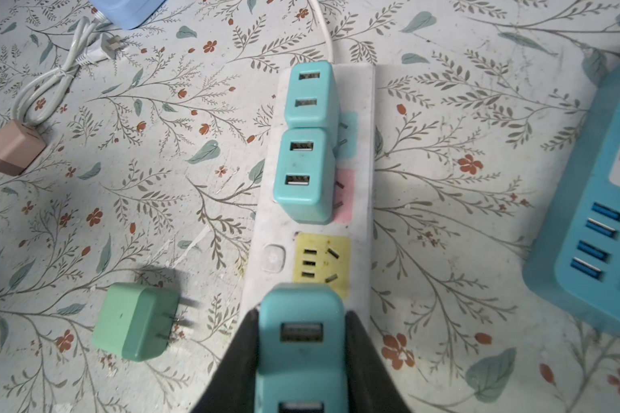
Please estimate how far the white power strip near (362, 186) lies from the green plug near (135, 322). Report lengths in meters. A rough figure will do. about 0.18m
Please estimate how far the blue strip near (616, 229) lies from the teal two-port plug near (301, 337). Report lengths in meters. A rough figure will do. about 0.17m
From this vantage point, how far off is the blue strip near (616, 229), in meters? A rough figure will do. about 0.14m
